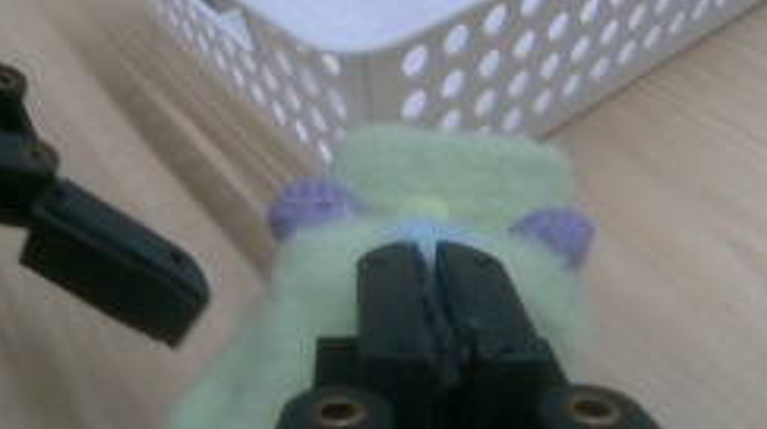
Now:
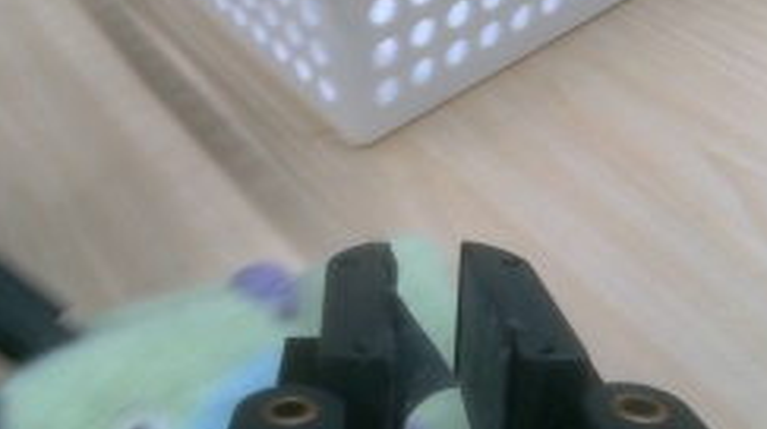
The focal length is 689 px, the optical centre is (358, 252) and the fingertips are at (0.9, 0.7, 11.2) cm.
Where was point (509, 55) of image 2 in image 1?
[529, 135]
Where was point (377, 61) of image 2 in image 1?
[405, 149]
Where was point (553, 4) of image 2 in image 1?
[573, 88]
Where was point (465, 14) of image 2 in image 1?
[491, 102]
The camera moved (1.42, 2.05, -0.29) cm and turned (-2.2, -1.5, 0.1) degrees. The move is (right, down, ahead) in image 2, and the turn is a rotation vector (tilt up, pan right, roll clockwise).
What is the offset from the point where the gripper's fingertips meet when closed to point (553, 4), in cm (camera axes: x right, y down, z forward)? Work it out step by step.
In image 1: (573, 88)
Lens distortion: small
With the camera's turn undone = (573, 88) rotated by (2.2, 1.5, -0.1) degrees = (595, 58)
Shift in y = 58 - 4 = 54 px
Pixels from centre = 58 - 252 = -194 px
Depth = (focal length * move down - pixels from centre * move ahead) / shift = (689 * 2.05 - (-194) * (-0.29)) / 54 = (1412.45 - 56.26) / 54 = 1356.19 / 54 = 25.1 cm
Right of the camera = (x - centre x) * depth / focal length = (553 - 358) * 25.1 / 689 = 7.1 cm
Down from the camera = (y - centre y) * depth / focal length = (4 - 252) * 25.1 / 689 = -9.0 cm
From the fingertips = (right, down, depth) - fingertips = (7.1, -9.0, 25.1) - (0.9, 0.7, 11.2) = (6.2, -9.7, 13.9) cm
Between the fingers? no
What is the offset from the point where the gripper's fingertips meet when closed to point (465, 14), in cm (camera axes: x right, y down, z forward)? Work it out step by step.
In image 1: (491, 102)
Lens distortion: small
With the camera's turn undone = (491, 102) rotated by (2.2, 1.5, -0.1) degrees = (511, 73)
Shift in y = 73 - 14 = 59 px
Pixels from centre = 73 - 252 = -179 px
Depth = (focal length * move down - pixels from centre * move ahead) / shift = (689 * 2.05 - (-179) * (-0.29)) / 59 = (1412.45 - 51.91) / 59 = 1360.54 / 59 = 23.1 cm
Right of the camera = (x - centre x) * depth / focal length = (465 - 358) * 23.1 / 689 = 3.6 cm
Down from the camera = (y - centre y) * depth / focal length = (14 - 252) * 23.1 / 689 = -8.0 cm
From the fingertips = (right, down, depth) - fingertips = (3.6, -8.0, 23.1) - (0.9, 0.7, 11.2) = (2.7, -8.7, 11.9) cm
Between the fingers? no
